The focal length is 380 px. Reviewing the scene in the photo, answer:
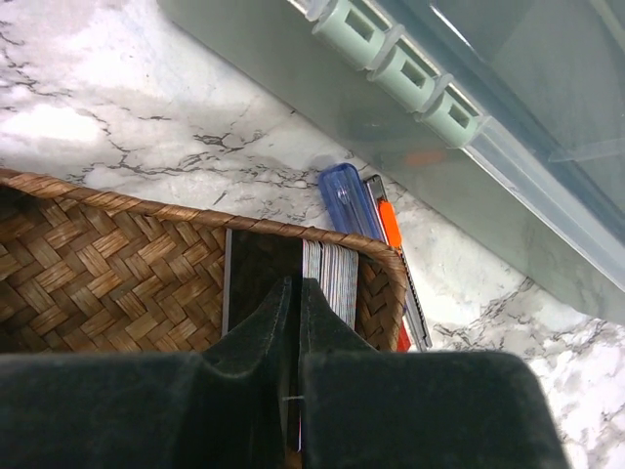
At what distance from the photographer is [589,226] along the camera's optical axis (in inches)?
5.86

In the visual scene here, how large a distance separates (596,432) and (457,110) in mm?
432

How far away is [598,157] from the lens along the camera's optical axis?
0.123 metres

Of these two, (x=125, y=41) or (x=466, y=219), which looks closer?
(x=125, y=41)

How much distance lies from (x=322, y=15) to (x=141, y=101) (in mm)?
117

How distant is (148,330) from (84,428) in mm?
167

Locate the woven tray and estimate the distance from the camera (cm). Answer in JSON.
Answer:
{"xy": [117, 283], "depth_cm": 17.5}

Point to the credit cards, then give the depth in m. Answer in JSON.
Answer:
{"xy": [332, 281], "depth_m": 0.160}

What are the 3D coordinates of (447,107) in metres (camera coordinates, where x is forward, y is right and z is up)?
(0.110, 0.038, 0.037)

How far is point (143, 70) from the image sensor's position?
6.91 inches

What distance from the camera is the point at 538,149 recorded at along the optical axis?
0.420 ft

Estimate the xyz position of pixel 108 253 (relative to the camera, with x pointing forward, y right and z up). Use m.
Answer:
(0.172, -0.094, -0.007)

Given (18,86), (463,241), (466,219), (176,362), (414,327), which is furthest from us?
(463,241)

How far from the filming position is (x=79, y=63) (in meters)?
0.164

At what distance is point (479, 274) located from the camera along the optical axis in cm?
28.8

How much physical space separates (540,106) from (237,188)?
0.138 meters

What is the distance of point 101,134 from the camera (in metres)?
0.169

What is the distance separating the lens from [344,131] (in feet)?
0.645

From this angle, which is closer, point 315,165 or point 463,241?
point 315,165
